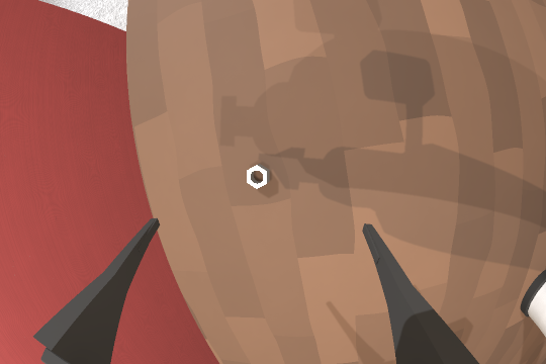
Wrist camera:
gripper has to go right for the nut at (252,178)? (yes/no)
no
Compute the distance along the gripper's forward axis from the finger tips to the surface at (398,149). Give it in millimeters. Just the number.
95
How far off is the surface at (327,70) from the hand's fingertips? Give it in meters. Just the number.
0.155
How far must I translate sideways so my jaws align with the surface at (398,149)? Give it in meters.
0.120 right
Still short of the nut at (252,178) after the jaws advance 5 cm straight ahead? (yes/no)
yes
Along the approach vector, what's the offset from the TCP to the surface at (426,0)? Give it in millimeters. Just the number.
138
